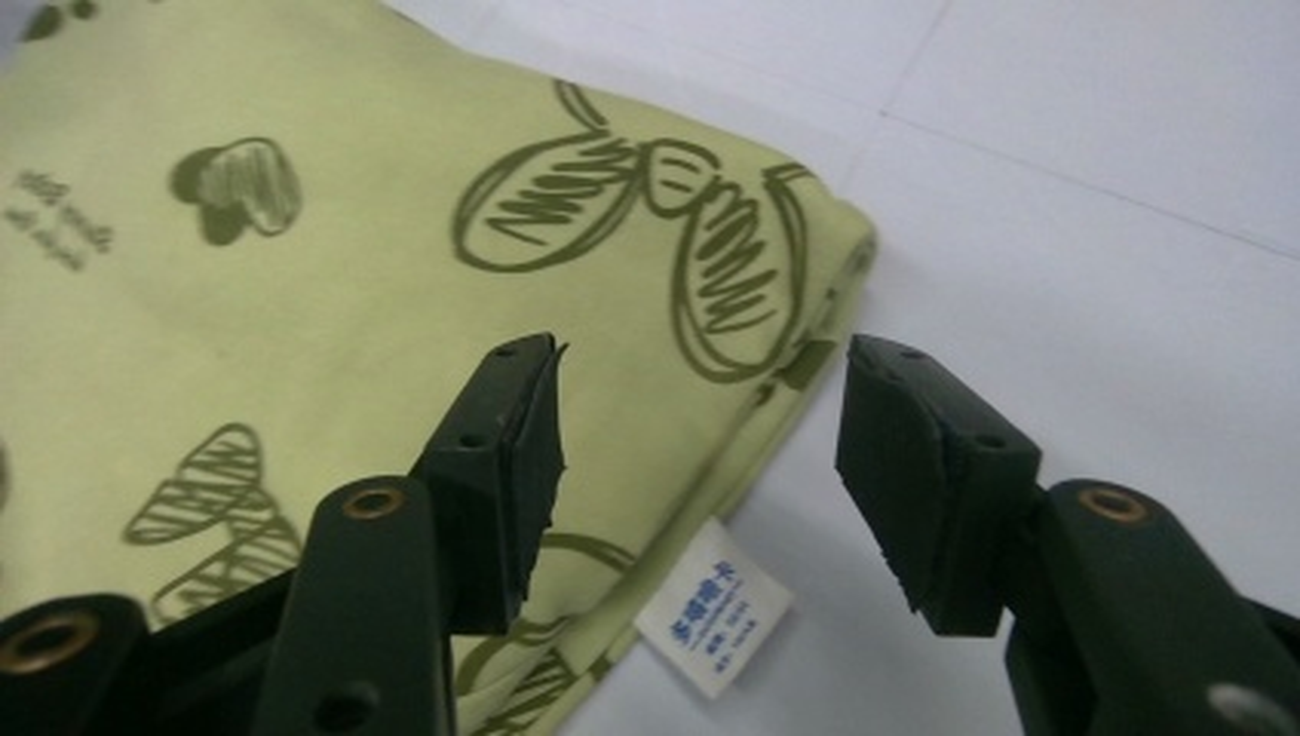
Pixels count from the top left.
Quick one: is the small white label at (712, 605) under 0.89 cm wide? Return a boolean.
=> false
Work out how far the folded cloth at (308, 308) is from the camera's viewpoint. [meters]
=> around 0.146 m
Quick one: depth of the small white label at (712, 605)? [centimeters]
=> around 13.2 cm
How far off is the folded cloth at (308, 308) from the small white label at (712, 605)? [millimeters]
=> around 107 mm
